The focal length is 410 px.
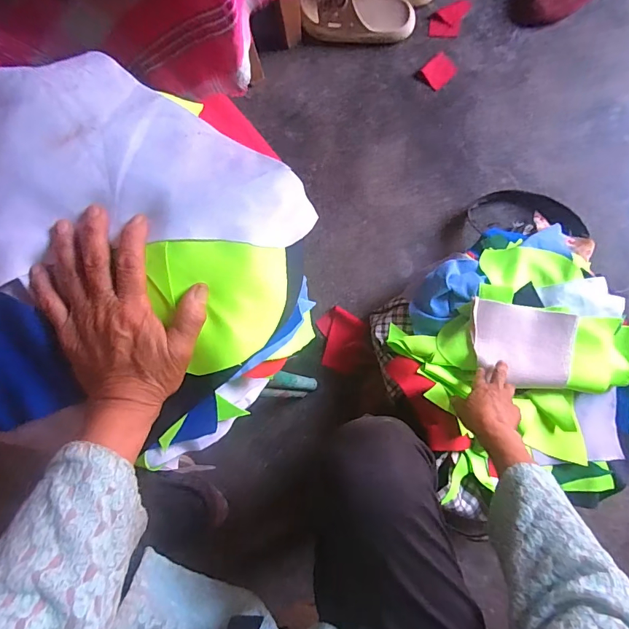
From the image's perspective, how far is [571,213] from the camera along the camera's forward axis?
75.7cm

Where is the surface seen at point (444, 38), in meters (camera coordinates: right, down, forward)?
(0.255, -0.529, 0.825)

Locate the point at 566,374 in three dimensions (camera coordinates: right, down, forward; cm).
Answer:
(40.8, 9.9, 64.4)

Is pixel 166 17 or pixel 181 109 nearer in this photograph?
pixel 181 109

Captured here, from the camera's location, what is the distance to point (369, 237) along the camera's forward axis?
0.806m

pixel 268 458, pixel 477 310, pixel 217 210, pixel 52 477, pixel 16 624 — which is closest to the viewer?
pixel 16 624

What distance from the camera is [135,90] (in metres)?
0.381

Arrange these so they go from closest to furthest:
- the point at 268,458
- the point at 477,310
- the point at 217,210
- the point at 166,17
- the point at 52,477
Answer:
the point at 52,477
the point at 217,210
the point at 166,17
the point at 477,310
the point at 268,458

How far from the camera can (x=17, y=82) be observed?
36.5cm

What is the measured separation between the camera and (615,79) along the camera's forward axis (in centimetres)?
80.5

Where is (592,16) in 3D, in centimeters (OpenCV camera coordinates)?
(53.6, -56.9, 80.8)

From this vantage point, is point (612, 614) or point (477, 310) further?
point (477, 310)

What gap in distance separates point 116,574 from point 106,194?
28.2cm

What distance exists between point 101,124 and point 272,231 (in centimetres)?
16.1

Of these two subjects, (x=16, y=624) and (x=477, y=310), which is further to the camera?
(x=477, y=310)

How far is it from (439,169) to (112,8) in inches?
22.24

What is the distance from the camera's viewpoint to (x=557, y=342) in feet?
2.149

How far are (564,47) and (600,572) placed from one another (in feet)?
2.973

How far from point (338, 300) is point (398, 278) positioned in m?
0.123

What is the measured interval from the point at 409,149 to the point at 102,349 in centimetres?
69.4

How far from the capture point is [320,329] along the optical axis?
0.783 meters

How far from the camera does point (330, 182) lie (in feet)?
2.641

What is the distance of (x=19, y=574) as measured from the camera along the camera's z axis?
23.8 cm
